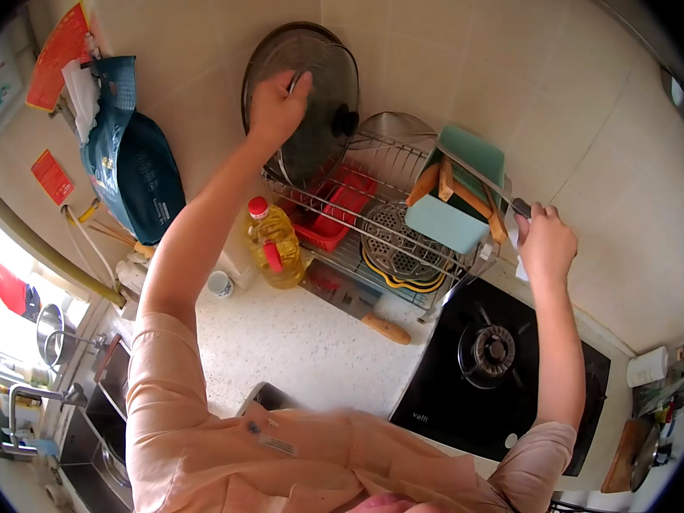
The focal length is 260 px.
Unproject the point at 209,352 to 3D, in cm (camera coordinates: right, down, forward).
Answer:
(-33.9, 24.6, 58.1)

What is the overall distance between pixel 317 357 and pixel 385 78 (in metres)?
0.65

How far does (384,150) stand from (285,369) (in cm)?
54.3

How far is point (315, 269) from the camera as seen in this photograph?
70.0 cm

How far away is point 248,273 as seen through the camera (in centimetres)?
63.8

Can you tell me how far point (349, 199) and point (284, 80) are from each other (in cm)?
35.1

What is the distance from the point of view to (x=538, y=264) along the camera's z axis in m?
0.25

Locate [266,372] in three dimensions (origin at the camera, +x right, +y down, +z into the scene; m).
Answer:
(-0.176, 0.275, 0.559)

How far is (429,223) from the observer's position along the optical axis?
406 mm

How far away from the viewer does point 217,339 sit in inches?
23.43

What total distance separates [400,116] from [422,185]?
0.21 metres

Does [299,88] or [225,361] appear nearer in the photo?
[299,88]

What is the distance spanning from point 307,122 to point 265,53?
0.17 meters

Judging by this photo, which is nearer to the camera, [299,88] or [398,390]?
[299,88]

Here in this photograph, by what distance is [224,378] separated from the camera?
0.55m

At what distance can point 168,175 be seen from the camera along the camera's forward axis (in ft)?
0.91

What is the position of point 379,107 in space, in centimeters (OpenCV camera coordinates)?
(8.9, -34.0, 52.5)

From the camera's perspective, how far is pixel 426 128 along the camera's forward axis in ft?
1.41

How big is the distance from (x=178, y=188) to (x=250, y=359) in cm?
43.6

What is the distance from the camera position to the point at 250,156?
249 millimetres
